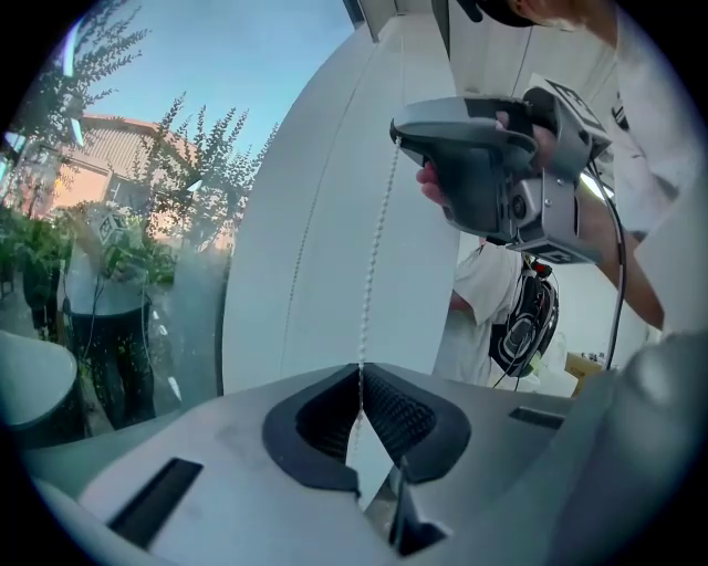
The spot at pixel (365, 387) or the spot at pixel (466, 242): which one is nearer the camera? the spot at pixel (365, 387)
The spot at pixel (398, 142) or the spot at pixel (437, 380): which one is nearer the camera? the spot at pixel (437, 380)
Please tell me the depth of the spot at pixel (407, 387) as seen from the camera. 2.7 in
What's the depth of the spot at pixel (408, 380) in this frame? 2.9 in
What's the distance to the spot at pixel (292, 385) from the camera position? 2.8 in
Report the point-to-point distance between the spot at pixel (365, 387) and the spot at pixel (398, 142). 7.1 in
